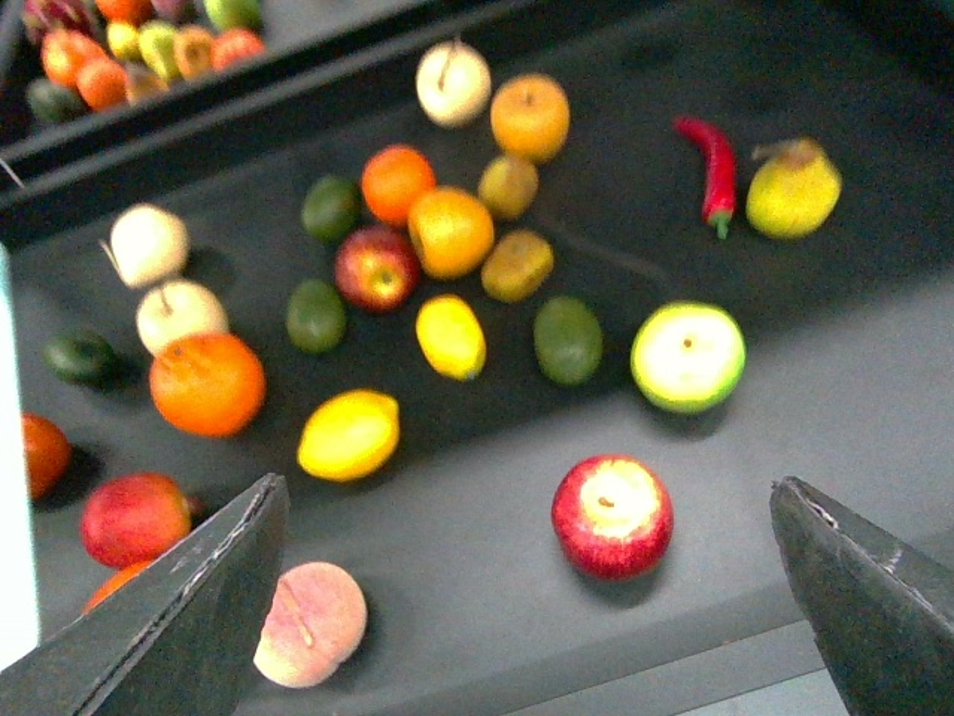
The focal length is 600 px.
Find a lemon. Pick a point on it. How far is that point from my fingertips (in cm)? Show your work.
Where the fingertips would meet: at (524, 498), depth ~ 10.0 cm
Lemon: at (450, 336), depth ~ 54.4 cm
Ahead = object depth - fingertip depth = 54.4 - 10.0 = 44.4 cm
Right of the fingertips ~ -3.2 cm
Down from the fingertips ~ -4.9 cm
Total distance = sqrt(ahead**2 + right**2 + down**2) = sqrt(44.4**2 + (-3.2)**2 + (-4.9)**2) = 44.8 cm
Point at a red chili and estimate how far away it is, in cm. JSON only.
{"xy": [720, 167], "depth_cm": 61.4}
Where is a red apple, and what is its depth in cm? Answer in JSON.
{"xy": [611, 515], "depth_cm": 40.8}
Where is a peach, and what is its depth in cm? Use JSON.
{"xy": [309, 624], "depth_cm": 41.7}
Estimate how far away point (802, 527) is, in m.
0.091
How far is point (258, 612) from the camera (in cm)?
8.6
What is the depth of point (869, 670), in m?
0.078
